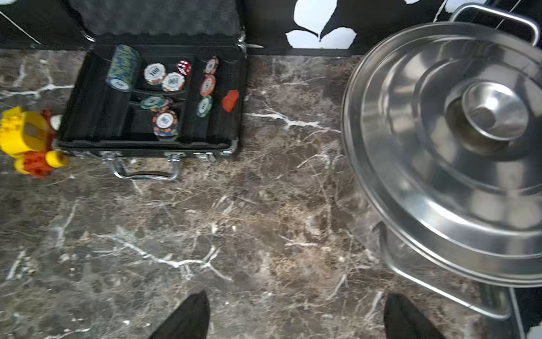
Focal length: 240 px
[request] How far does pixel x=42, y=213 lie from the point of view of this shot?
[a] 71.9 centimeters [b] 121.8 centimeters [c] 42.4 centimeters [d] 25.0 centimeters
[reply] c
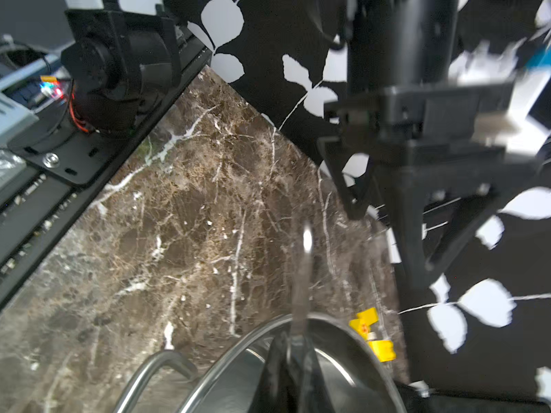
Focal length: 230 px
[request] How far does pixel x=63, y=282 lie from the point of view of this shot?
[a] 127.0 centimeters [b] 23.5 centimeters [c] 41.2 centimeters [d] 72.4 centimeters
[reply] b
